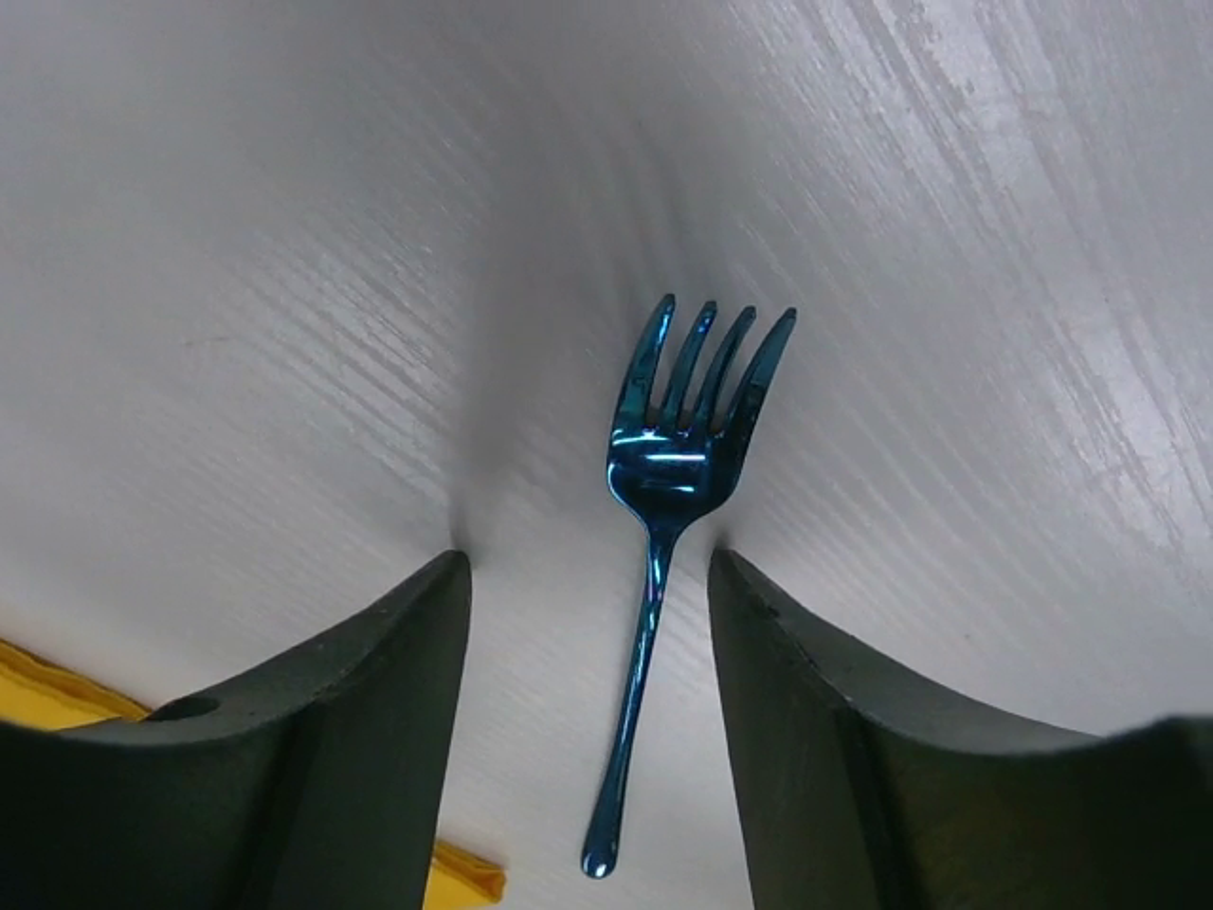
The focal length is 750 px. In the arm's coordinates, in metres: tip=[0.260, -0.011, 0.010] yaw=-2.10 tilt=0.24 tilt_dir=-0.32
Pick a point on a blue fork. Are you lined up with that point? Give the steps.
Blue fork: at (675, 463)
Going straight down, the gripper lands at: (587, 562)
Error right in the picture: about 0.015 m
Error up in the picture: about 0.027 m
Picture right, in the arm's axes = (cos(yaw), sin(yaw)) = (cos(-2.10), sin(-2.10)) = (-0.505, -0.863)
Picture up, in the arm's axes = (-sin(yaw), cos(yaw)) = (0.863, -0.505)
Move = error right * picture right + error up * picture up = 0.015 * (-0.505, -0.863) + 0.027 * (0.863, -0.505) = (0.016, -0.027) m
New position = tip + move = (0.260, -0.011) + (0.016, -0.027) = (0.276, -0.038) m
Distance to move = sqrt(0.016^2 + (-0.027)^2) = 0.031 m
Lined up (within 0.02 m)? 0.031 >= 0.02, so no
